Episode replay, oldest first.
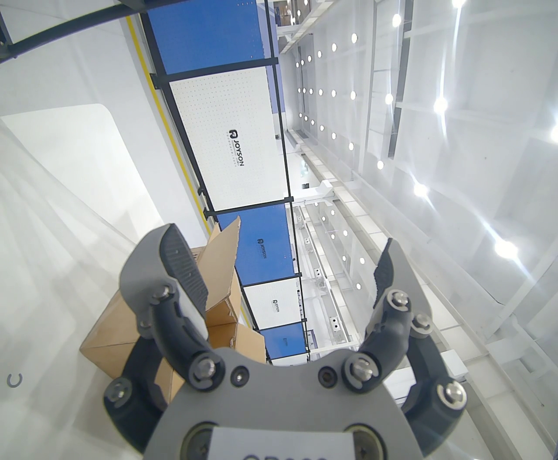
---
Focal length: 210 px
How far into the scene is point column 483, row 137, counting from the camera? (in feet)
11.6 feet.
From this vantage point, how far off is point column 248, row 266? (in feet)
11.3 feet.
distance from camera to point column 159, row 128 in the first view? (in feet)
6.2 feet.
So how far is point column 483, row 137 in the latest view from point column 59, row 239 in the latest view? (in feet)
17.7 feet.
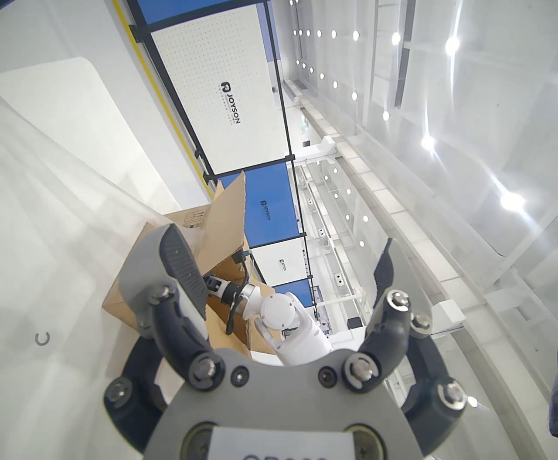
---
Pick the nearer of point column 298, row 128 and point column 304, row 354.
Point column 304, row 354.
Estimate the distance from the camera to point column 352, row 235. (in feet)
25.4 feet.
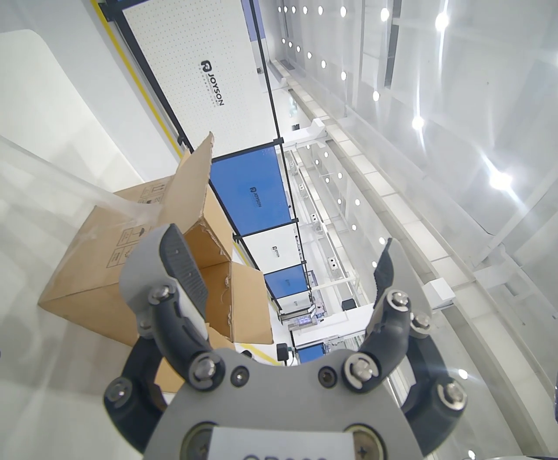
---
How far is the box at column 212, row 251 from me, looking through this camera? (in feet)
1.9 feet.
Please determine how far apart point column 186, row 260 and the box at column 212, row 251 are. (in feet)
1.6 feet.
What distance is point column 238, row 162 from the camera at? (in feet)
8.8 feet.
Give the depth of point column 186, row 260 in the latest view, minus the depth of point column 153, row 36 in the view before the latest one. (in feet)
-5.2 feet.
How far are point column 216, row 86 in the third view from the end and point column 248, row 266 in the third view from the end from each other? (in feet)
8.2 feet.
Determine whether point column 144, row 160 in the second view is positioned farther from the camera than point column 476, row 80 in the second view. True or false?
False.
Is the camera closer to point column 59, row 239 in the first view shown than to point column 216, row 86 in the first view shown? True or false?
True.
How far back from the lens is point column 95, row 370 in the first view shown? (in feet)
1.0 feet.
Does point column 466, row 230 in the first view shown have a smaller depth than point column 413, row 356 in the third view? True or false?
False.
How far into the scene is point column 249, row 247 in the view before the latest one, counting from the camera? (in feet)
12.5 feet.
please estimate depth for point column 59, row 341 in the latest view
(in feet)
0.9 feet.
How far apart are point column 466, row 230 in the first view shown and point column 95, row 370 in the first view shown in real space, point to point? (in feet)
19.3 feet.
